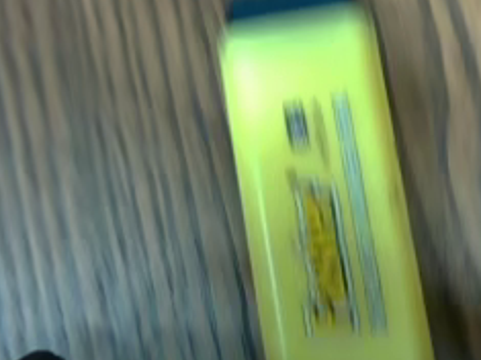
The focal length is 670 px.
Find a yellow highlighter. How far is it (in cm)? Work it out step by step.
Pixel: (338, 291)
Endpoints: (253, 268), (413, 243)
Apparent size = sqrt((413 - 253)**2 + (268 - 243)**2) = 162 px
True size ~ 2.4 cm
Distance from the camera = focal length * true size / apparent size = 670 * 2.4 / 162 = 9.9 cm
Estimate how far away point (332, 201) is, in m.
0.097
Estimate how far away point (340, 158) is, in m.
0.098
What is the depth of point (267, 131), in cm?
9.9
